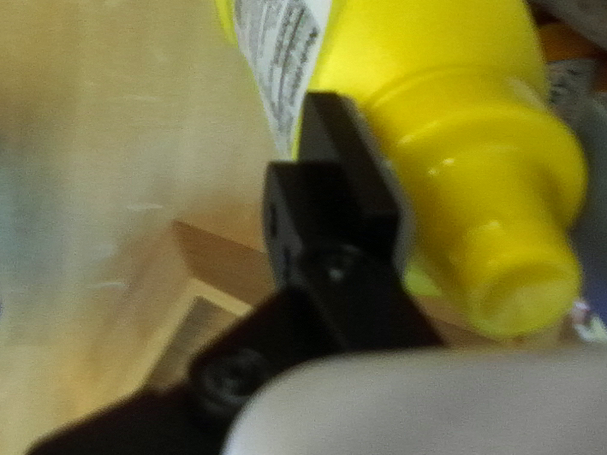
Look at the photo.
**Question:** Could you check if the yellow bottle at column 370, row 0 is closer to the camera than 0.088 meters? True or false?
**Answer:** false

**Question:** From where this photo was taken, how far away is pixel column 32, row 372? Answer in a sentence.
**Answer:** From the lens, pixel column 32, row 372 is about 0.504 meters away.

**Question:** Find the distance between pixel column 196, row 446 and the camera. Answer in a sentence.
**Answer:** Looking through the camera, pixel column 196, row 446 is about 0.107 meters away.

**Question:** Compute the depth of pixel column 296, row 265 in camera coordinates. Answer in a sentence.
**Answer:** In this image, the depth of pixel column 296, row 265 is roughly 0.128 meters.

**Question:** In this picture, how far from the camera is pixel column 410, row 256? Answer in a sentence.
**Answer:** Pixel column 410, row 256 sits 0.155 meters from the camera.

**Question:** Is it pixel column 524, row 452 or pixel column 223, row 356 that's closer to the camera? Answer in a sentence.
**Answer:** Of pixel column 524, row 452 and pixel column 223, row 356, the camera is closer to pixel column 524, row 452.

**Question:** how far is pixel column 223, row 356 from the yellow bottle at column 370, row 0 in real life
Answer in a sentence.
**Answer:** Measured point to point, the yellow bottle at column 370, row 0 and pixel column 223, row 356 are 0.080 meters apart.

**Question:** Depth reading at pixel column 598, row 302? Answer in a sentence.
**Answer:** From where the picture was taken, pixel column 598, row 302 is about 0.165 meters away.

